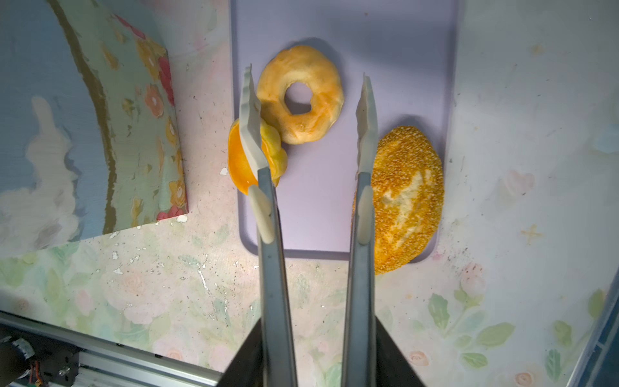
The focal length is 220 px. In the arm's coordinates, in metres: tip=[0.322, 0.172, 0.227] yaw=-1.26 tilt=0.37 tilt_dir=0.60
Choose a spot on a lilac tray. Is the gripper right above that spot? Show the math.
Lilac tray: at (321, 201)
Where the gripper would land: (328, 222)
Offset right in the image ≈ -0.009 m
Offset up in the image ≈ 0.028 m
Image right, in the arm's axes = (cos(yaw), sin(yaw)) = (cos(-1.26), sin(-1.26)) = (0.306, -0.952)
Image up, in the arm's axes = (-sin(yaw), cos(yaw)) = (0.952, 0.306)
Move = offset right × image right + offset up × image up = -0.009 × (0.306, -0.952) + 0.028 × (0.952, 0.306) = (0.024, 0.017) m
New position = tip + move = (0.322, 0.172) + (0.024, 0.017) = (0.346, 0.189) m
Length of the move = √(0.024² + 0.017²) = 0.029 m
Lined up (within 0.02 m)? 0.029 ≥ 0.02, so no
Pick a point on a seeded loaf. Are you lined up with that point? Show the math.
Seeded loaf: at (408, 194)
Where the gripper would land: (328, 222)
Offset right in the image ≈ 0.086 m
Offset up in the image ≈ 0.043 m
Image right, in the arm's axes = (cos(yaw), sin(yaw)) = (cos(-1.26), sin(-1.26)) = (0.306, -0.952)
Image up, in the arm's axes = (-sin(yaw), cos(yaw)) = (0.952, 0.306)
Move = offset right × image right + offset up × image up = 0.086 × (0.306, -0.952) + 0.043 × (0.952, 0.306) = (0.067, -0.069) m
New position = tip + move = (0.322, 0.172) + (0.067, -0.069) = (0.389, 0.103) m
Length of the move = √(0.067² + (-0.069)²) = 0.096 m
Lined up (within 0.02 m)? 0.096 ≥ 0.02, so no
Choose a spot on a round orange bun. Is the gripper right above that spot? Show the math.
Round orange bun: at (236, 160)
Where the gripper would land: (328, 222)
Offset right in the image ≈ -0.106 m
Offset up in the image ≈ 0.077 m
Image right, in the arm's axes = (cos(yaw), sin(yaw)) = (cos(-1.26), sin(-1.26)) = (0.306, -0.952)
Image up, in the arm's axes = (-sin(yaw), cos(yaw)) = (0.952, 0.306)
Move = offset right × image right + offset up × image up = -0.106 × (0.306, -0.952) + 0.077 × (0.952, 0.306) = (0.041, 0.124) m
New position = tip + move = (0.322, 0.172) + (0.041, 0.124) = (0.363, 0.296) m
Length of the move = √(0.041² + 0.124²) = 0.131 m
Lined up (within 0.02 m)? 0.131 ≥ 0.02, so no
